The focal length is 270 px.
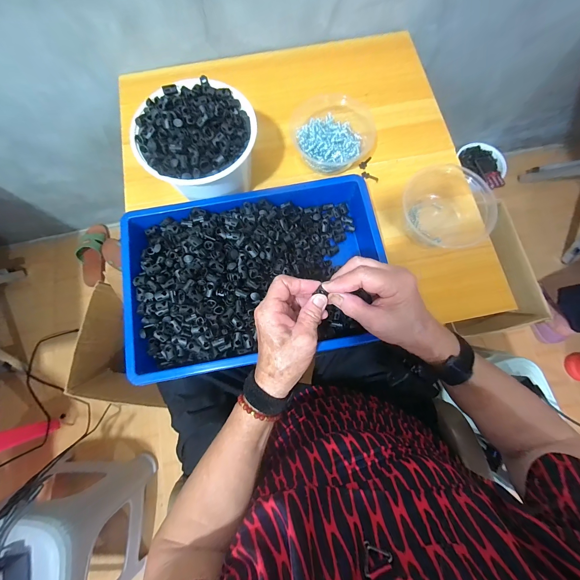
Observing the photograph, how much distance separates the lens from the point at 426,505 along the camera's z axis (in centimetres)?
24.0

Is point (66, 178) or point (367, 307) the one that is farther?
point (66, 178)

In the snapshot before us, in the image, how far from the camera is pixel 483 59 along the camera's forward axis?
0.673 metres

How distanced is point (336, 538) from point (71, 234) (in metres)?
1.251

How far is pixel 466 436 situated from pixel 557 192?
108.6cm

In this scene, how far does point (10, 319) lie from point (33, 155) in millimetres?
608

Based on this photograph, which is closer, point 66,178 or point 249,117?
point 249,117

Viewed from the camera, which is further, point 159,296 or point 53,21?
point 53,21

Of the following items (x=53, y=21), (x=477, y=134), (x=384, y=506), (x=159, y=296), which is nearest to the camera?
(x=384, y=506)

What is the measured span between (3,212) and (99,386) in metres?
0.704

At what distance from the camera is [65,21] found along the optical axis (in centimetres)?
44.3

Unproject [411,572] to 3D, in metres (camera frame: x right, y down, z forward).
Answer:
(0.091, 0.210, 0.197)

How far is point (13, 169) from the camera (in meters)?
0.705

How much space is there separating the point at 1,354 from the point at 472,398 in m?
1.227

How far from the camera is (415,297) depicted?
27.5cm

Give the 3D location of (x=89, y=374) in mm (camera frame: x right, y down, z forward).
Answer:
(-495, 208, 656)

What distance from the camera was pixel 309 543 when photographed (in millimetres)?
217

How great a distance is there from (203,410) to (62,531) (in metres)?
0.455

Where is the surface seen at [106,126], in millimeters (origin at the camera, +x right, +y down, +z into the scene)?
(-433, -386, 626)

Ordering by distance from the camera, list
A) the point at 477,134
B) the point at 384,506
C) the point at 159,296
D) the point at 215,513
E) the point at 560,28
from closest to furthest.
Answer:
the point at 384,506, the point at 215,513, the point at 159,296, the point at 560,28, the point at 477,134

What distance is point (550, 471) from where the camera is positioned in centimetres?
26.8

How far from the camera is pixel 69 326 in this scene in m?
0.934

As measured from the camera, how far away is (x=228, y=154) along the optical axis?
1.184ft
